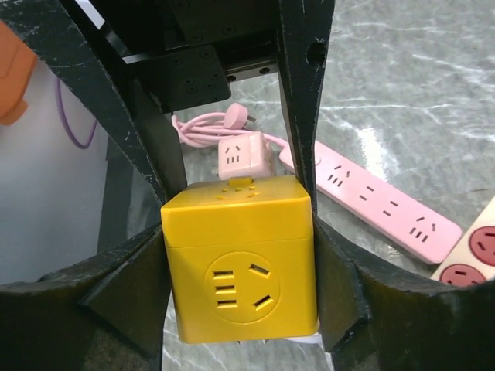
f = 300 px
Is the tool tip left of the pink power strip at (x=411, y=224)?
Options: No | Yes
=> Yes
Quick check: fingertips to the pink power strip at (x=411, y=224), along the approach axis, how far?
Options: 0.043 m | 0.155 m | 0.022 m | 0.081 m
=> 0.081 m
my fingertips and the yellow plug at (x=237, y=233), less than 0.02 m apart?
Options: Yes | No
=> No
